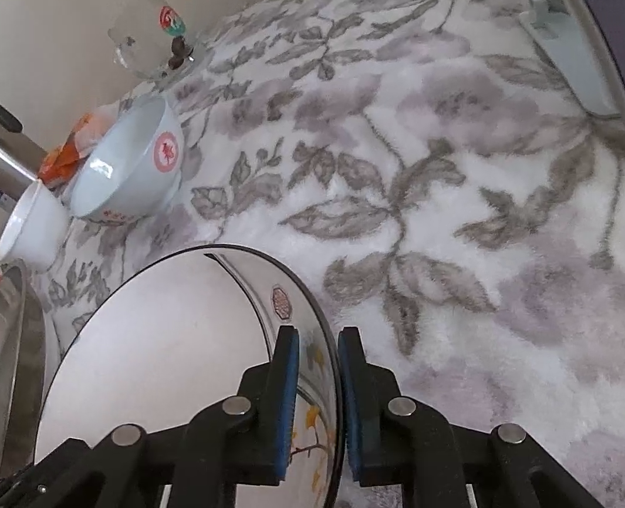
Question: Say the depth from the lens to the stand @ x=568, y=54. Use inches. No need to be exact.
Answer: ~6in.

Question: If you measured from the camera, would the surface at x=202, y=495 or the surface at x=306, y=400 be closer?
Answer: The surface at x=202, y=495.

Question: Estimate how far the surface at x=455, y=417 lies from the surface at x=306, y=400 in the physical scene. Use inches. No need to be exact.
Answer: ~2in.

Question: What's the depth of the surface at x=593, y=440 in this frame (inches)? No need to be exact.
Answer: ~3in.

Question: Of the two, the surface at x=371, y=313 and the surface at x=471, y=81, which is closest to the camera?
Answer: The surface at x=371, y=313.

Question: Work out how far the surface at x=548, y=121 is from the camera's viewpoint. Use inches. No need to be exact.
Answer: ~6in.

